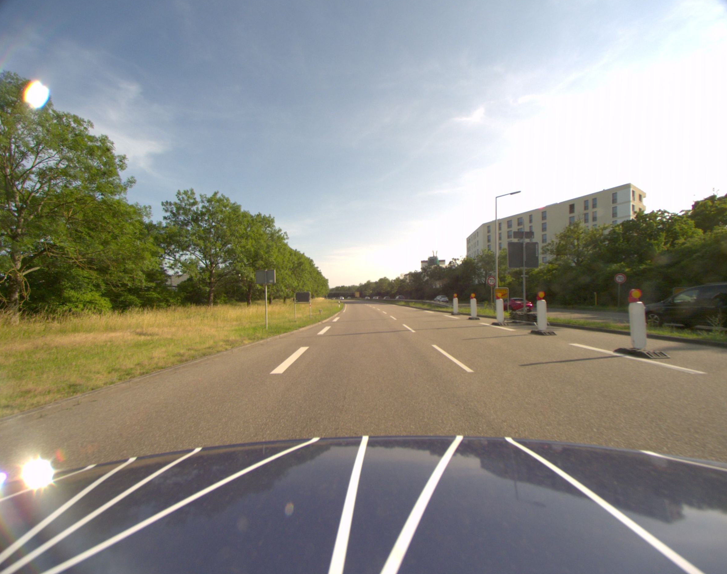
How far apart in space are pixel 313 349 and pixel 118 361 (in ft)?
16.6

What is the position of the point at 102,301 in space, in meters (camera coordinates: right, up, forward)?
(-17.00, -1.02, 18.27)

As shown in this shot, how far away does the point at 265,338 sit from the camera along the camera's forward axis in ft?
34.9

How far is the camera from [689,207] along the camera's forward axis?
3900 centimetres

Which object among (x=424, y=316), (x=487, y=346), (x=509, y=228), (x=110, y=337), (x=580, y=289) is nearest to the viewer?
(x=487, y=346)

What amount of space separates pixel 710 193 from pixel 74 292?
2658 inches

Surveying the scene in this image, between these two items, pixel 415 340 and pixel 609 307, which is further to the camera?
pixel 609 307

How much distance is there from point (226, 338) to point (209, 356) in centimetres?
291

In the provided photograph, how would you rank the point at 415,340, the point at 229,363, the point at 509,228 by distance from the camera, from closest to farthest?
the point at 229,363 → the point at 415,340 → the point at 509,228

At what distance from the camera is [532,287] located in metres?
34.9

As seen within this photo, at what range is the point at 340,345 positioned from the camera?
953 centimetres

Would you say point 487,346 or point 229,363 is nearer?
point 229,363

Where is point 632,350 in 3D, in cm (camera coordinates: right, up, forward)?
(607, -143, 618)

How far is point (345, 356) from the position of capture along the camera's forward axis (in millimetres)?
7754

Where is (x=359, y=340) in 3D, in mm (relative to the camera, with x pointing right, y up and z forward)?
(-130, -2006, 10258)

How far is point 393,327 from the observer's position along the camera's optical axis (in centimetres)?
1388

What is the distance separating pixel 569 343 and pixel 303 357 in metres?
8.16

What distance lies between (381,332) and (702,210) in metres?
45.9

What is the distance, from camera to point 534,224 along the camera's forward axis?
72.0 meters

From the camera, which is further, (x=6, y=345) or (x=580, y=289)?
(x=580, y=289)

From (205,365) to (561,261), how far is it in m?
38.2

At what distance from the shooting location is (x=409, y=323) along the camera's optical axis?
15555mm

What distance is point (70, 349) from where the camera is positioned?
28.0 feet
